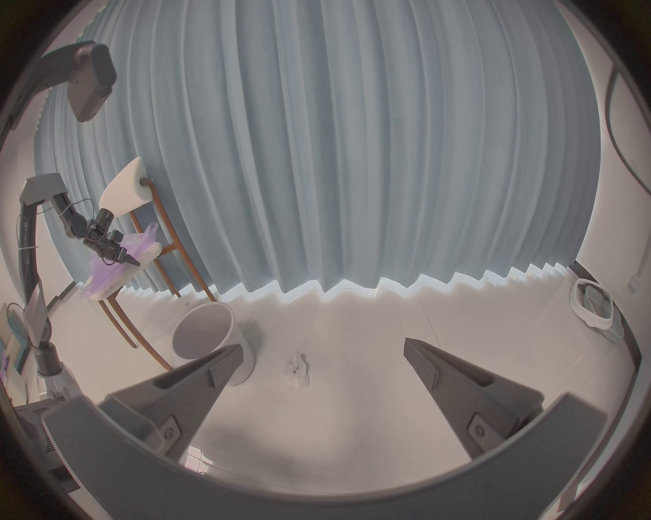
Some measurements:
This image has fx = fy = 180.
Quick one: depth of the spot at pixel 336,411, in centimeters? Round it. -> 43
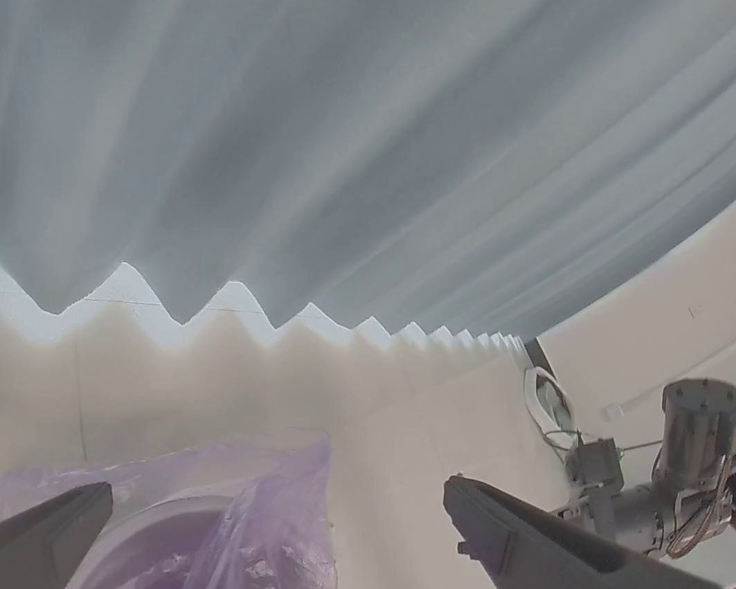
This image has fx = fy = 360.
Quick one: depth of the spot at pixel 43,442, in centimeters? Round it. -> 29
